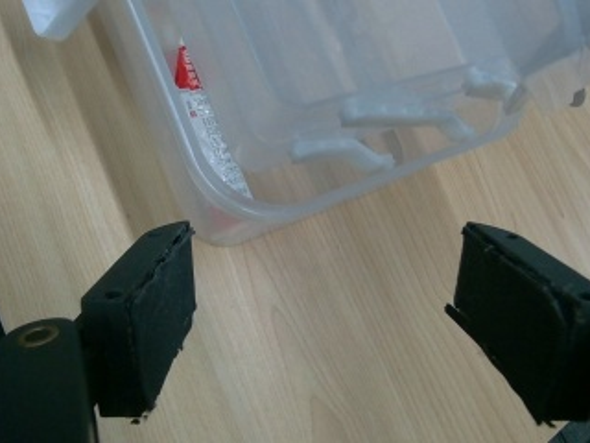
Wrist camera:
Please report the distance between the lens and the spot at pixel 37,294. I'd estimate 7.9 in.
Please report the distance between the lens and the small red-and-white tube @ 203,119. I'd estimate 9.4 in.
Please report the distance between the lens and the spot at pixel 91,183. I'd estimate 8.8 in.
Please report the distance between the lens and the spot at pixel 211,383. I'd estimate 8.7 in.
